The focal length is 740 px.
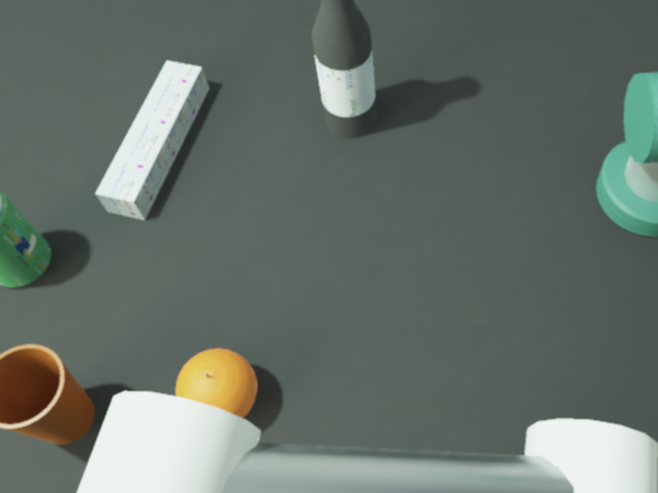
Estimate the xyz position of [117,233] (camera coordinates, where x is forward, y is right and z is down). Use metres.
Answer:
(0.832, -0.228, -0.015)

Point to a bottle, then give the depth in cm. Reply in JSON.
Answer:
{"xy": [343, 50], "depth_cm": 73.9}

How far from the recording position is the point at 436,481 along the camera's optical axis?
0.358 m

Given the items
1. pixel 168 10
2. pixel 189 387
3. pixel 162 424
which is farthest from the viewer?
pixel 168 10

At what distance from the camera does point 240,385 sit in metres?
0.675

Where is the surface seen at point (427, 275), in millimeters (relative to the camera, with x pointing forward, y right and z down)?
(769, 102, 30)

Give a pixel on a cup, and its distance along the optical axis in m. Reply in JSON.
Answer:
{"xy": [31, 391], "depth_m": 0.714}

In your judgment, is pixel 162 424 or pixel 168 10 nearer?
pixel 162 424

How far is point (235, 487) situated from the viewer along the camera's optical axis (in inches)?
13.24

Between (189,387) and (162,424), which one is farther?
(189,387)

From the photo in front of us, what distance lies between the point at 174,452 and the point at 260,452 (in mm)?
43

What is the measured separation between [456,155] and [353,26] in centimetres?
19.8

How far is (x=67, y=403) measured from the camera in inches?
26.14

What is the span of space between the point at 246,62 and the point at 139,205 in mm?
240

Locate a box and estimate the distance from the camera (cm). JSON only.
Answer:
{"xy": [154, 141], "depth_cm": 83.9}

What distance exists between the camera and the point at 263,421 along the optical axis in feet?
2.343

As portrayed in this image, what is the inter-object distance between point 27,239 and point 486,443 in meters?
0.492

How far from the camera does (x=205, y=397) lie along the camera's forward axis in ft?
2.182

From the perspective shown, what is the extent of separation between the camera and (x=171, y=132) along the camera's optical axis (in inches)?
33.41

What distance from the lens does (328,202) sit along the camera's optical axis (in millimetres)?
824
